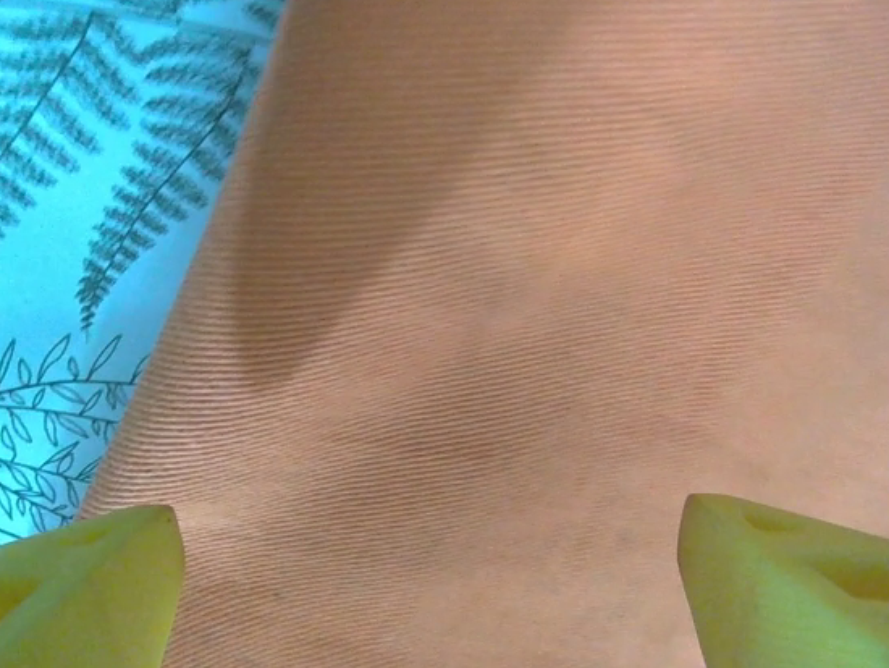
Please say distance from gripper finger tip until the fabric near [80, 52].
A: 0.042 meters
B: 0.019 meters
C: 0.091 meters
C: 0.091 meters

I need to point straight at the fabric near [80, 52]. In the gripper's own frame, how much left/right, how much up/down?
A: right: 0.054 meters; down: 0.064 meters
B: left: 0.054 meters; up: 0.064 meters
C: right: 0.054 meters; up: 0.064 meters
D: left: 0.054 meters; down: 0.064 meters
B: left: 0.054 meters; up: 0.064 meters

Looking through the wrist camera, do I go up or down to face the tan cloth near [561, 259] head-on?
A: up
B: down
A: up

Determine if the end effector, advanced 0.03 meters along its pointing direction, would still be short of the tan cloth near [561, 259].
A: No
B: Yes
B: Yes

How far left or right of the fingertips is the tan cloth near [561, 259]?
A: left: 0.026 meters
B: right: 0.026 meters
B: right: 0.026 meters

